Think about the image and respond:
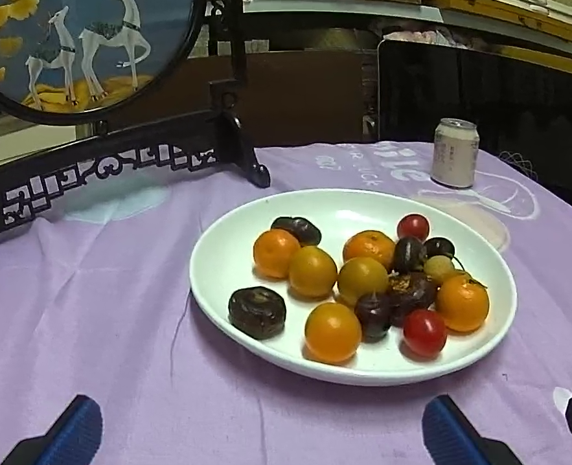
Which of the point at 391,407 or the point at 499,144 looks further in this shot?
the point at 499,144

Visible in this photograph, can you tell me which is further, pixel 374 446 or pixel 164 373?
pixel 164 373

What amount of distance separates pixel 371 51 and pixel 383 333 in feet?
3.586

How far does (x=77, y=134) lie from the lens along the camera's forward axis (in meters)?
1.066

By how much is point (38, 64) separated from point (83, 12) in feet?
0.259

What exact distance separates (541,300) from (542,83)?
1.176 metres

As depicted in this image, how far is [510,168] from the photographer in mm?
603

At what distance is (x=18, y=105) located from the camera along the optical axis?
0.364 metres

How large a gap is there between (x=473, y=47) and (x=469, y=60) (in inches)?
10.31

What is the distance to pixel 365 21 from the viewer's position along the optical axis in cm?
120.2

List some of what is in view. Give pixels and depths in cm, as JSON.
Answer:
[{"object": "pale drink can", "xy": [453, 152], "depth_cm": 50.6}, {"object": "dark panel", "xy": [493, 112], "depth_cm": 112.7}, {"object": "black-framed round deer screen", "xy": [80, 3], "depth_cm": 35.9}, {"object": "white plate", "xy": [363, 373], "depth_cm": 19.5}]

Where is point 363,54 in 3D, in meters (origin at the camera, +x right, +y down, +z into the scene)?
(0.241, -0.551, 1.121)

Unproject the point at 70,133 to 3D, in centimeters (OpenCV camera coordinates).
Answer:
(-64.4, -32.1, 106.5)

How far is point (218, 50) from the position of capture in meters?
1.134

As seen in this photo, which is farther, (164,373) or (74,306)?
(74,306)

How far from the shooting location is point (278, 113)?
46.05 inches

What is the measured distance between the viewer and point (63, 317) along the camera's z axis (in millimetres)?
285

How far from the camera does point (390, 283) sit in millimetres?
285
